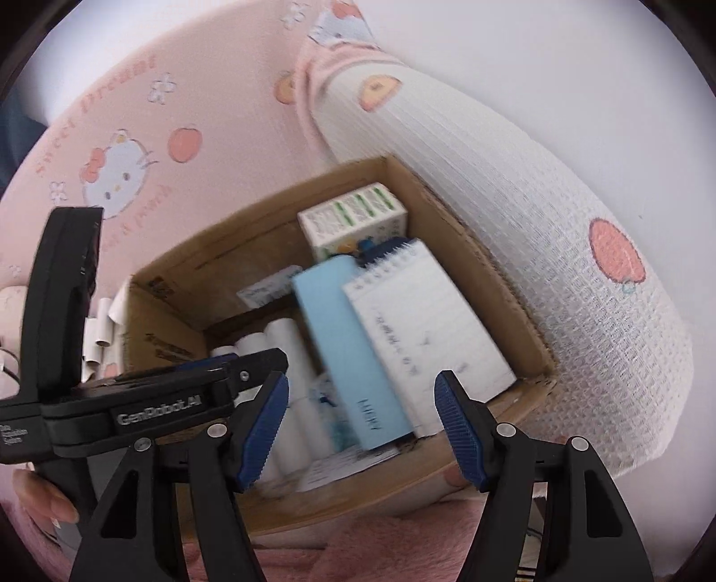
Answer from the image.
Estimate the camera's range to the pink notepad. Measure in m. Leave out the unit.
No pink notepad in this image.
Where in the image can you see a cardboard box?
475,264
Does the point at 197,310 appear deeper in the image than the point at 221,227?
Yes.
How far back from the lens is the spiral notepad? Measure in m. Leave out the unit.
0.177
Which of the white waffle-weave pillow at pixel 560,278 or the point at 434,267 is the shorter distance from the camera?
white waffle-weave pillow at pixel 560,278
